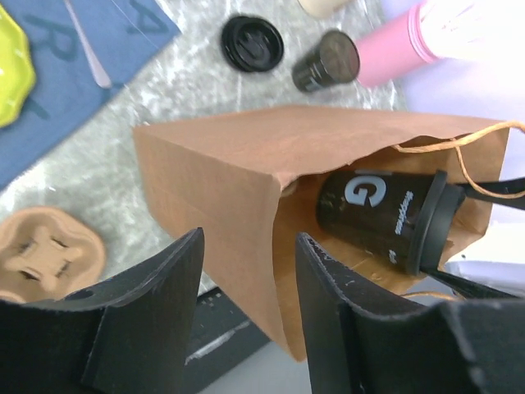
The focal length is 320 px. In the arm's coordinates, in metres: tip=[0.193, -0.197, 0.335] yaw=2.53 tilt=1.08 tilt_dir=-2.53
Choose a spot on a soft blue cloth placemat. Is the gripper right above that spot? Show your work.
Soft blue cloth placemat: pixel (66, 96)
Spot straight below the gripper: (124, 229)
Offset right in the image ≈ -0.077 m
Offset up in the image ≈ 0.162 m
Image right, in the arm's axes = (cos(yaw), sin(yaw)) = (cos(2.53), sin(2.53)) = (-0.819, 0.574)
Image up, in the arm's axes = (-sin(yaw), cos(yaw)) = (-0.574, -0.819)
Move = offset right · image right + offset up · image up = -0.077 · (-0.819, 0.574) + 0.162 · (-0.574, -0.819) = (-0.030, -0.177) m
Target = tip + move = (0.193, -0.197) + (-0.030, -0.177) = (0.163, -0.374) m
Length of the move = √((-0.030)² + (-0.177)²) = 0.180 m
Lined up (within 0.02 m)? 0.180 ≥ 0.02, so no
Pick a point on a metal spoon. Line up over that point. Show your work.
Metal spoon: pixel (101, 77)
Spot straight below the gripper: (124, 229)
Offset right in the image ≈ -0.040 m
Offset up in the image ≈ 0.195 m
Image right, in the arm's axes = (cos(yaw), sin(yaw)) = (cos(2.53), sin(2.53)) = (-0.819, 0.574)
Image up, in the arm's axes = (-sin(yaw), cos(yaw)) = (-0.574, -0.819)
Move = offset right · image right + offset up · image up = -0.040 · (-0.819, 0.574) + 0.195 · (-0.574, -0.819) = (-0.079, -0.183) m
Target = tip + move = (0.193, -0.197) + (-0.079, -0.183) = (0.114, -0.380) m
Length of the move = √((-0.079)² + (-0.183)²) = 0.199 m
Lined up before the move (within 0.02 m)? 0.199 ≥ 0.02, so no
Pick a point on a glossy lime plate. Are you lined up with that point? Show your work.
Glossy lime plate: pixel (17, 71)
Spot straight below the gripper: (124, 229)
Offset right in the image ≈ -0.125 m
Offset up in the image ≈ 0.173 m
Image right, in the arm's axes = (cos(yaw), sin(yaw)) = (cos(2.53), sin(2.53)) = (-0.819, 0.574)
Image up, in the arm's axes = (-sin(yaw), cos(yaw)) = (-0.574, -0.819)
Move = offset right · image right + offset up · image up = -0.125 · (-0.819, 0.574) + 0.173 · (-0.574, -0.819) = (0.003, -0.213) m
Target = tip + move = (0.193, -0.197) + (0.003, -0.213) = (0.196, -0.410) m
Length of the move = √(0.003² + (-0.213)²) = 0.213 m
Lined up (within 0.02 m)? 0.213 ≥ 0.02, so no
